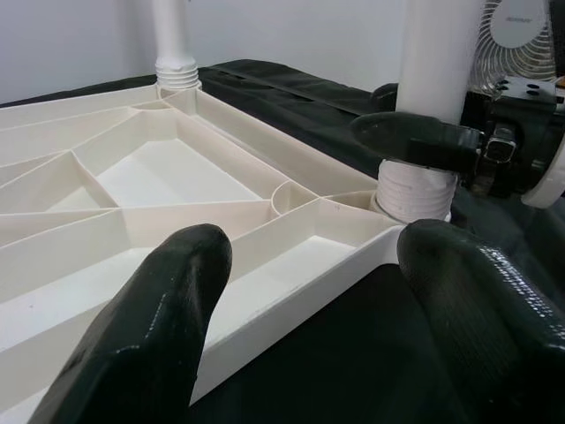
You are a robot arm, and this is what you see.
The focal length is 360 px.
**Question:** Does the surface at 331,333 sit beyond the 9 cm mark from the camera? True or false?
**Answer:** True

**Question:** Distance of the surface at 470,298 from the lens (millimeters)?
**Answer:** About 69 mm

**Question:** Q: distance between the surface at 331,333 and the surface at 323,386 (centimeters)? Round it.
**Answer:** About 3 cm

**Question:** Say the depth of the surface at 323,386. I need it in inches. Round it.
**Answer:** About 7 in

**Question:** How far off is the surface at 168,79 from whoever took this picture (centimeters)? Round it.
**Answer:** About 40 cm

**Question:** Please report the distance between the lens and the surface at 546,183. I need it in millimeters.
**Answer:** About 182 mm

